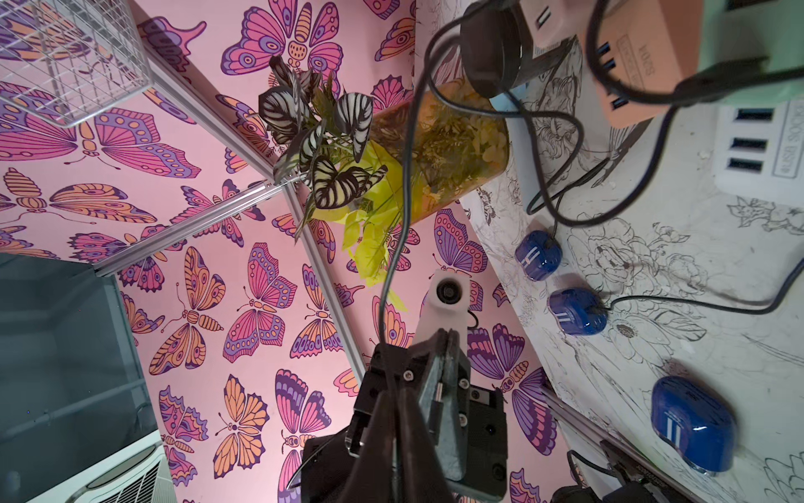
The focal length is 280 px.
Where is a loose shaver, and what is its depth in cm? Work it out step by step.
Position in the image: (692, 422)
Opposite edges: (675, 450), (712, 395)
Apparent size = √((712 - 675)² + (450 - 395)²) = 66 px
True size ≈ 5.9 cm
Depth = focal length × true size / apparent size = 280 × 5.9 / 66 = 25.0 cm
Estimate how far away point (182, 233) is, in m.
0.782
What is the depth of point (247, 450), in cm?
72.5
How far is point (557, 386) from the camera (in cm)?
57.7
